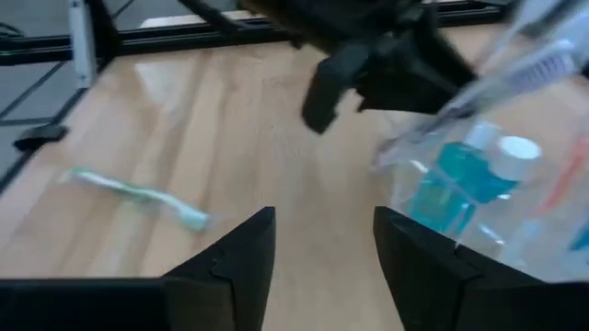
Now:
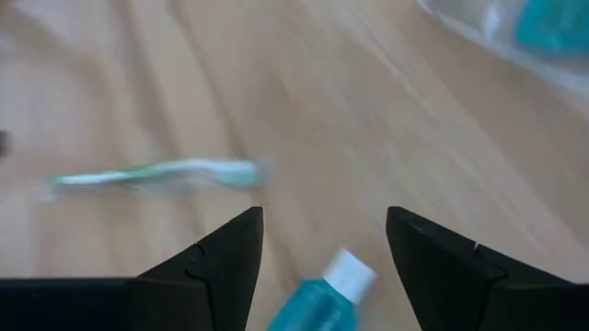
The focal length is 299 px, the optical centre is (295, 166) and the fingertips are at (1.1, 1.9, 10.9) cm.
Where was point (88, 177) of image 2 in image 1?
[98, 178]
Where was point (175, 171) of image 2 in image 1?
[156, 199]
